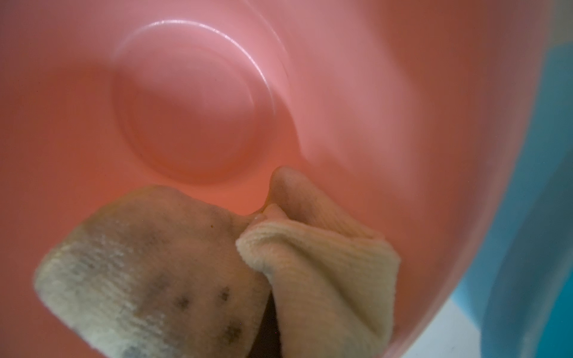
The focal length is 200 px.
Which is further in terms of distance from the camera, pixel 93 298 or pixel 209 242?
pixel 209 242

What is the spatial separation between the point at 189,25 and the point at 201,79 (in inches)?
0.99

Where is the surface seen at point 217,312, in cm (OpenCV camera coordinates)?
(-2.7, 4.8, 7.6)

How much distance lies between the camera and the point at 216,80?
11.9 cm

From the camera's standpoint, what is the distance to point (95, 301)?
2.54 inches

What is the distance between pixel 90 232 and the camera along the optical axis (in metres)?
0.069

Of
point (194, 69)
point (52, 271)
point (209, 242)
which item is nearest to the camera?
point (52, 271)

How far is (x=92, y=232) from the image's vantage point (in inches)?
2.72

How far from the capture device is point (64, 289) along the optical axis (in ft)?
0.209

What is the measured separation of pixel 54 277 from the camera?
0.208 ft

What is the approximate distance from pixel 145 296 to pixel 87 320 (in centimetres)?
1.6

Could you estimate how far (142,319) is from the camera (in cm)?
6.6

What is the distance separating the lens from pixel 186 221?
92mm

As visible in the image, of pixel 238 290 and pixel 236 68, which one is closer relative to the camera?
pixel 238 290

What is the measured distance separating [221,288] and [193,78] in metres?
0.105

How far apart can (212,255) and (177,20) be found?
11.3 centimetres

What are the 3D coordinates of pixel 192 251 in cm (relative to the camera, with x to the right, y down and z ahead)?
(-4.2, 3.0, 8.6)

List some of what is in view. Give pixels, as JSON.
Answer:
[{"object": "bucket floor", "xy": [192, 118]}, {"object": "cloth", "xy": [325, 263]}]
